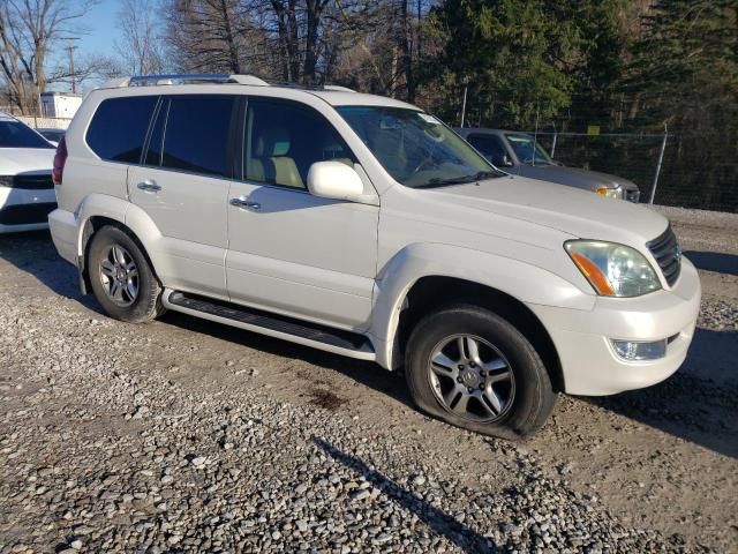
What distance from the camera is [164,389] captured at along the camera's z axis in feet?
13.7

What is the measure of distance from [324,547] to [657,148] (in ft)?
57.2

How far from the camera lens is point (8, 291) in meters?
6.25

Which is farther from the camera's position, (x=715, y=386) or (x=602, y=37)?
(x=602, y=37)

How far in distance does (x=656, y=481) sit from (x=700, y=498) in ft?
0.67

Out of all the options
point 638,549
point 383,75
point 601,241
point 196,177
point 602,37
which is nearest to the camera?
point 638,549

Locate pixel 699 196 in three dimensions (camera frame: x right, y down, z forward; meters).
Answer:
(8.72, -2.12, 16.78)

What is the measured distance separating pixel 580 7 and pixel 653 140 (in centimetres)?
591

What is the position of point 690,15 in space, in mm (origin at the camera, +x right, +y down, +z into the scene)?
(9779, -7953, 19359)

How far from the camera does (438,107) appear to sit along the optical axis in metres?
21.9

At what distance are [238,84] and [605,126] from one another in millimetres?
18366

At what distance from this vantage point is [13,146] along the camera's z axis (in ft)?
29.0

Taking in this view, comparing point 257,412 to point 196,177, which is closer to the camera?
point 257,412

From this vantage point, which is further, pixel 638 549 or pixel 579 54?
pixel 579 54

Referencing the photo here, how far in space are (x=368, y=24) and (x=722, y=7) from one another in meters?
11.7

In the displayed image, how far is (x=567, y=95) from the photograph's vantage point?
20.8 m

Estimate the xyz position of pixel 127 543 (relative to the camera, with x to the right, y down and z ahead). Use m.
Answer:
(-1.02, 1.13, 2.69)

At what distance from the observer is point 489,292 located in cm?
352

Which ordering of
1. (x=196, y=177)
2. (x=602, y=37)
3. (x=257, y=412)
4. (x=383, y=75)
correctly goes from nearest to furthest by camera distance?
(x=257, y=412) → (x=196, y=177) → (x=602, y=37) → (x=383, y=75)

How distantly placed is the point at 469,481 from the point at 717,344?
3.02 meters

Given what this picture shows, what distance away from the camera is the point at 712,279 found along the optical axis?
290 inches

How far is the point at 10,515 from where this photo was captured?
9.36 feet

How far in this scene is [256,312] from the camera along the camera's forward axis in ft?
14.8
